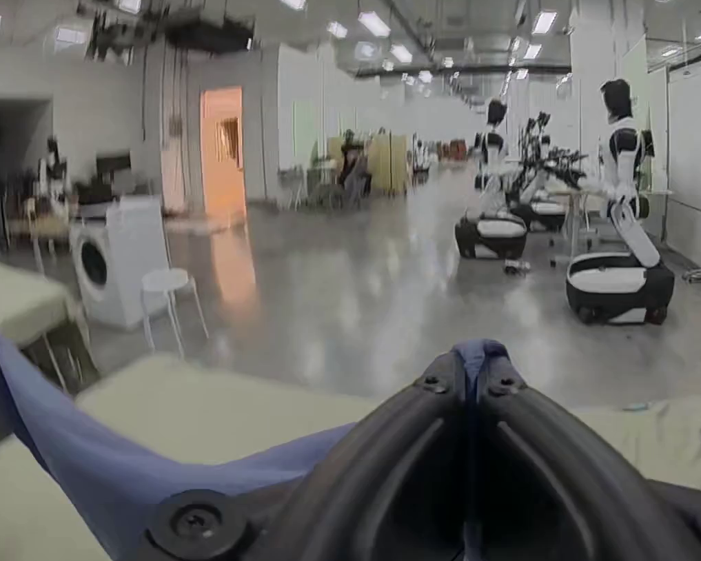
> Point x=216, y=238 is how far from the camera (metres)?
5.721 m.
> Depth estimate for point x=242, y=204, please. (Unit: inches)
321.7 in.
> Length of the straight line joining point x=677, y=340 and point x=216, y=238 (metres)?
5.630 m.
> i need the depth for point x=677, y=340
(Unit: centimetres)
177.3 cm.
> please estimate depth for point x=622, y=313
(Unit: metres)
2.041 m.
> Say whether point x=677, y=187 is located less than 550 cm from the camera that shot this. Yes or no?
Yes.
